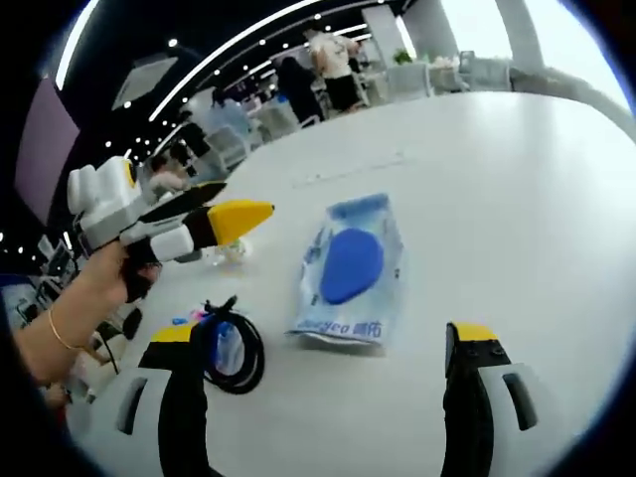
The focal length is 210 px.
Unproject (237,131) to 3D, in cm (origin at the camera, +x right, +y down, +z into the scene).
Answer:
(-96.8, -117.7, 206.0)

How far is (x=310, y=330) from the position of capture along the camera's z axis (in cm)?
19.6

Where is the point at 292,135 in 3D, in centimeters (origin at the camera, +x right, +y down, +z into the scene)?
(-14.4, -48.9, 95.2)

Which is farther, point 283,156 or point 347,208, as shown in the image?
point 283,156

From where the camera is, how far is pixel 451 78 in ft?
5.779

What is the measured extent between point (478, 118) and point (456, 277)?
55.4cm

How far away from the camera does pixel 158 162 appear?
1843 millimetres

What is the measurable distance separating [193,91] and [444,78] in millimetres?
5045

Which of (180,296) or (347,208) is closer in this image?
(347,208)

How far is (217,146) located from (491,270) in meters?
2.680

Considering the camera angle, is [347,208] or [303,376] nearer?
[303,376]

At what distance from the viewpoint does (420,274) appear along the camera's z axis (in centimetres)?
21.5

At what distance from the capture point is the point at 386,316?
0.600ft

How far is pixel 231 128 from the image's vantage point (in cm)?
198.7

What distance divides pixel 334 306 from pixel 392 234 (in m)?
0.111

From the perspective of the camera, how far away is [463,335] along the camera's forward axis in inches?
2.93

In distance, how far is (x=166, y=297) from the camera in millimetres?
395
